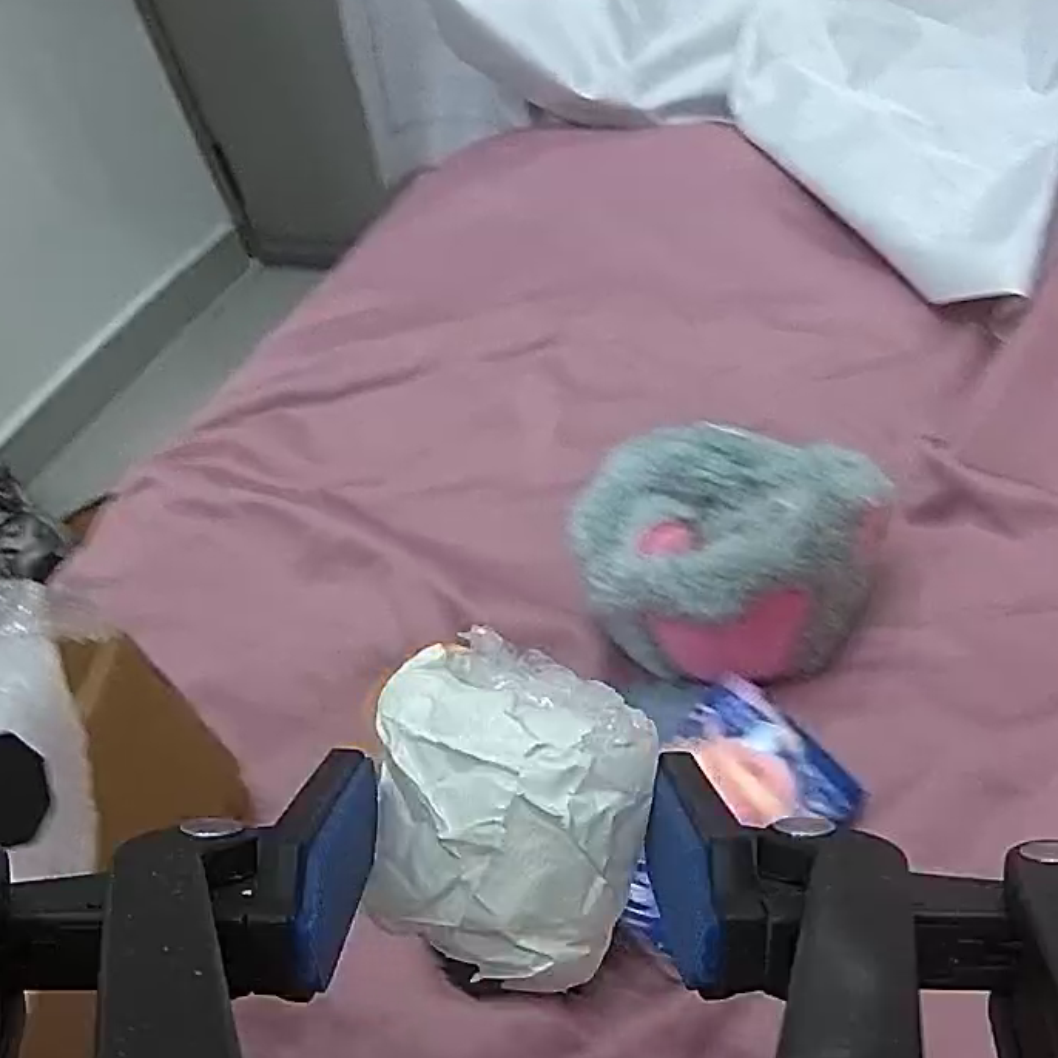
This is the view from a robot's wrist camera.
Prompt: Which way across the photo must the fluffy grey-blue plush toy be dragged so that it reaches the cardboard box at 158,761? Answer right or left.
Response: left

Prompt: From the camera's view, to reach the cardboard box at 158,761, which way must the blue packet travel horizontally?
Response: left

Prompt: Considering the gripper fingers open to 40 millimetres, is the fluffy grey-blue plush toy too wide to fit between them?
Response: yes

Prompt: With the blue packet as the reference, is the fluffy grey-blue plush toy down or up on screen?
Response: up

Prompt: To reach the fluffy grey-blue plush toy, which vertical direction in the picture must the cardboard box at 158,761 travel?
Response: up

